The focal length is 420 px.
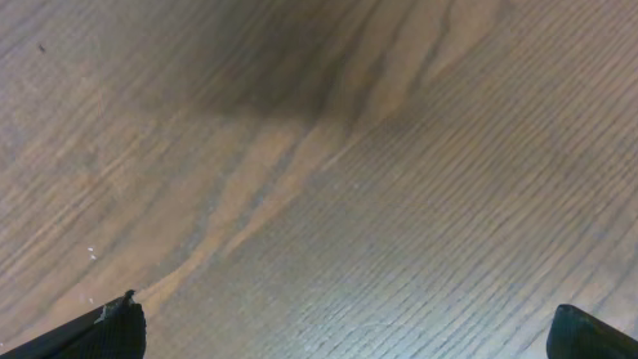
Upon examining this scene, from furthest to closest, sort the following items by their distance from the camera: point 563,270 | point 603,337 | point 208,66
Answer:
1. point 208,66
2. point 563,270
3. point 603,337

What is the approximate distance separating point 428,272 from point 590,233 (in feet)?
0.297

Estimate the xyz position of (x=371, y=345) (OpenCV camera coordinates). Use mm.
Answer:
(30, 93, 231)

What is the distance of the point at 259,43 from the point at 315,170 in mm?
83

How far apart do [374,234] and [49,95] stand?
21.8cm

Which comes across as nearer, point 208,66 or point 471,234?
point 471,234

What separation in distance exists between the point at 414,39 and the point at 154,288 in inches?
8.31

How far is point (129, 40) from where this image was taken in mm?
263

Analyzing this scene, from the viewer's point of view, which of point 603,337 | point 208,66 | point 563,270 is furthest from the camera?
point 208,66

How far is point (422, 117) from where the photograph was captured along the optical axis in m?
0.235

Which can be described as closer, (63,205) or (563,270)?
(563,270)

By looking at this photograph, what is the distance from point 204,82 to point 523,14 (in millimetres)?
189

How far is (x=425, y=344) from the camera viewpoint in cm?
22.7

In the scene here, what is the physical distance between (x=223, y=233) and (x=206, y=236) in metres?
0.010

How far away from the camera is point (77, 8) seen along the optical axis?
270 mm

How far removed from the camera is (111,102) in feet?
0.861

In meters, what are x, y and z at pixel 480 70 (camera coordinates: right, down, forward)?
(0.091, -0.062, 0.232)

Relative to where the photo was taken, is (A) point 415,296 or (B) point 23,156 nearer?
(A) point 415,296

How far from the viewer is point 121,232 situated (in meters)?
0.256

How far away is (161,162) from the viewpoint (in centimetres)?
25.5

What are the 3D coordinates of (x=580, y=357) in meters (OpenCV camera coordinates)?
(0.052, 0.035, 0.080)

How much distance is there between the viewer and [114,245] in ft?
0.841

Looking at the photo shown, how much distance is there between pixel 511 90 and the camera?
0.229 m
